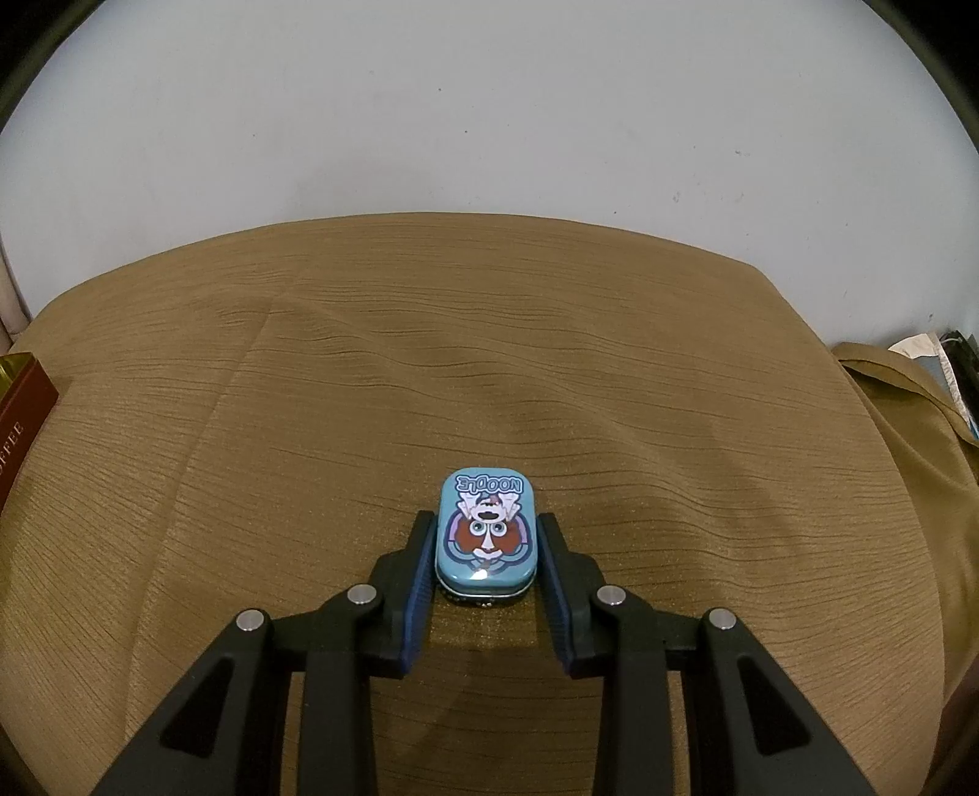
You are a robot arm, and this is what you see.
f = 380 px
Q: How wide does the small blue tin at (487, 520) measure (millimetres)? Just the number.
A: 27
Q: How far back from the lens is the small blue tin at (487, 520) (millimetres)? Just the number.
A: 103
